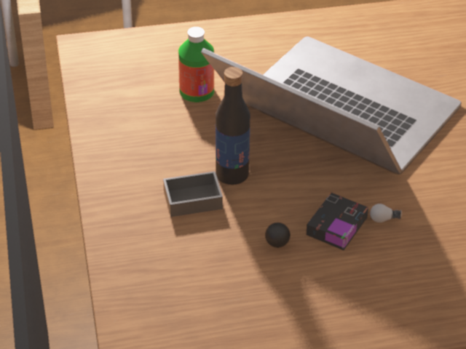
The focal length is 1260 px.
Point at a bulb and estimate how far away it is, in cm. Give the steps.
Position in the image: (384, 213)
Edges: (370, 213), (401, 213)
Size in the image = 401 - 370 = 31 px
Actual size ≈ 5.3 cm
Distance from the camera = focal length × actual size / size in the image = 1260 × 5.3 / 31 = 215.4 cm
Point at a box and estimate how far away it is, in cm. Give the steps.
Position in the image: (337, 221)
Edges: (316, 212), (358, 230)
Size in the image = √((358 - 316)² + (230 - 212)²) = 46 px
Actual size ≈ 7.8 cm
Distance from the camera = focal length × actual size / size in the image = 1260 × 7.8 / 46 = 213.7 cm
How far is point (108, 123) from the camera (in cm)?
234.9
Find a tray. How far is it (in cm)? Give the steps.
Position in the image: (193, 193)
Edges: (165, 198), (220, 189)
Size in the image = √((220 - 165)² + (198 - 189)²) = 56 px
Actual size ≈ 9.9 cm
Distance from the camera = focal length × actual size / size in the image = 1260 × 9.9 / 56 = 222.8 cm
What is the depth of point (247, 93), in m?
2.299
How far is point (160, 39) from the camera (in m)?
2.537
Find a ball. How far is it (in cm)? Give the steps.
Position in the image: (277, 235)
Edges: (265, 235), (290, 235)
Size in the image = 290 - 265 = 25 px
Actual size ≈ 4.1 cm
Distance from the camera = focal length × actual size / size in the image = 1260 × 4.1 / 25 = 206.6 cm
